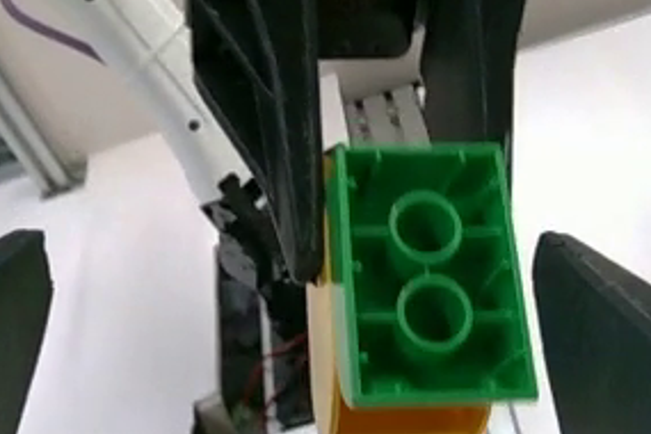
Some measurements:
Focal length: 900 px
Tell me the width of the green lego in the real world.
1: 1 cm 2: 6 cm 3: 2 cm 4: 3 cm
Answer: 4
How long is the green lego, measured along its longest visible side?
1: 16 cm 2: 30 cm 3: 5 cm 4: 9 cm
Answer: 3
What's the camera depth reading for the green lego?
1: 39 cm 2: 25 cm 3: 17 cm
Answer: 3
